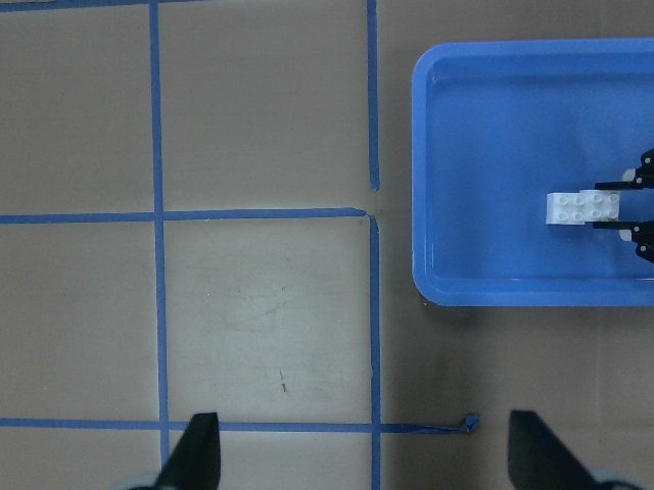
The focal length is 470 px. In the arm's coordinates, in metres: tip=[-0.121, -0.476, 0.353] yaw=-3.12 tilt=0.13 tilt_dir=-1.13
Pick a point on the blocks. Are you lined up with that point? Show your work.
Blocks: at (581, 208)
Where the gripper would land: (361, 300)
Offset right in the image ≈ 0.225 m
Offset up in the image ≈ 0.094 m
Image right, in the arm's axes = (cos(yaw), sin(yaw)) = (cos(-3.12), sin(-3.12)) = (-1.000, -0.022)
Image up, in the arm's axes = (-sin(yaw), cos(yaw)) = (0.022, -1.000)
Move = offset right × image right + offset up × image up = 0.225 × (-1.000, -0.022) + 0.094 × (0.022, -1.000) = (-0.223, -0.099) m
New position = tip + move = (-0.121, -0.476) + (-0.223, -0.099) = (-0.344, -0.575) m
Distance to move = √((-0.223)² + (-0.099)²) = 0.244 m
Lined up (within 0.02 m)? 0.244 ≥ 0.02, so no
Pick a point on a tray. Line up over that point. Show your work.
Tray: at (532, 295)
Where the gripper would land: (361, 300)
Offset right in the image ≈ 0.171 m
Offset up in the image ≈ 0.006 m
Image right, in the arm's axes = (cos(yaw), sin(yaw)) = (cos(-3.12), sin(-3.12)) = (-1.000, -0.022)
Image up, in the arm's axes = (-sin(yaw), cos(yaw)) = (0.022, -1.000)
Move = offset right × image right + offset up × image up = 0.171 × (-1.000, -0.022) + 0.006 × (0.022, -1.000) = (-0.171, -0.010) m
New position = tip + move = (-0.121, -0.476) + (-0.171, -0.010) = (-0.292, -0.486) m
Distance to move = √((-0.171)² + (-0.010)²) = 0.171 m
Lined up already (within 0.02 m)? 0.171 ≥ 0.02, so no
